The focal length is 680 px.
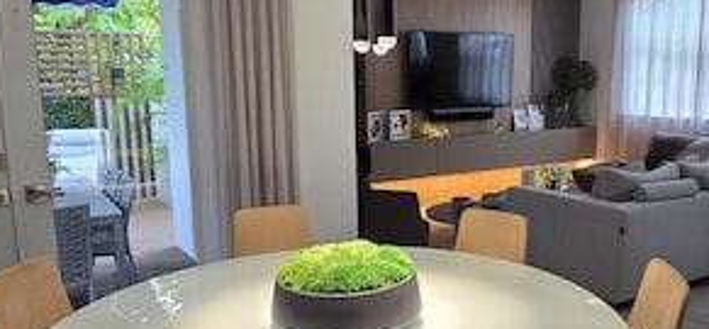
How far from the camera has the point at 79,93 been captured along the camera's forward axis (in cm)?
301

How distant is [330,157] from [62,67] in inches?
48.2

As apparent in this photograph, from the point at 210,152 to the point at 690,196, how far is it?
9.83ft

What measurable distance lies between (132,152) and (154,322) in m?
1.47

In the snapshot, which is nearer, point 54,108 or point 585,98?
point 54,108

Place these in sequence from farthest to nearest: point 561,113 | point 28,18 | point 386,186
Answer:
point 561,113 > point 386,186 > point 28,18

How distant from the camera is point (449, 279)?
7.20ft

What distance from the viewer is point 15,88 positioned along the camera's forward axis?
285 centimetres

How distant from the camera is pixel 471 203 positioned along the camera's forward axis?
6.07 m

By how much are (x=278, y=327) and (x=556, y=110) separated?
23.6 feet

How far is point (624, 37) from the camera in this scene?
7717mm

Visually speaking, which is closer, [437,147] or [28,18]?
[28,18]

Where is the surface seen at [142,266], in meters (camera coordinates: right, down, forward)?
(-0.95, 0.48, 3.24)

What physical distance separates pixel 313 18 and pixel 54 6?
3.52 feet

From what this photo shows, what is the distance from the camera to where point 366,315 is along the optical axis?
5.42 feet

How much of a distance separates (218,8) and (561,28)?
20.6 feet

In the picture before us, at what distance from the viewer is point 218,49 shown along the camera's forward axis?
3.02 metres

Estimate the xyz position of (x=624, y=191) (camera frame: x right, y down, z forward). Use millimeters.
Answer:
(1705, 168, 4070)

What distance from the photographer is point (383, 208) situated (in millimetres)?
4538

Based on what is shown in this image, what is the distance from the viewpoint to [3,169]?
2.87 m

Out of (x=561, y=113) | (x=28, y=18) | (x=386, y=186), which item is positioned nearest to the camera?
(x=28, y=18)

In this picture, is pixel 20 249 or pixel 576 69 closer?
pixel 20 249

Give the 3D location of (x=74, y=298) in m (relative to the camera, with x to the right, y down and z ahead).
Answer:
(-1.20, 0.59, 3.11)
